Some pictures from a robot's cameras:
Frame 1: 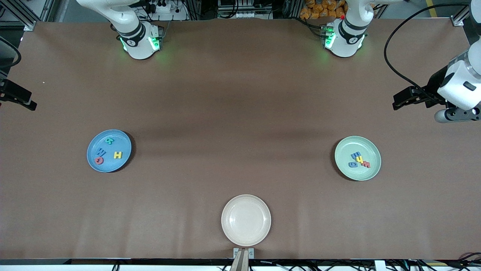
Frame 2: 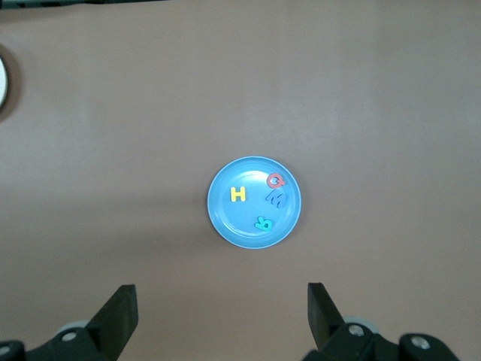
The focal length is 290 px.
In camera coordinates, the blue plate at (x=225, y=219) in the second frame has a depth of 25 in.
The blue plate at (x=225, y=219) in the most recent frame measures 8 in across.
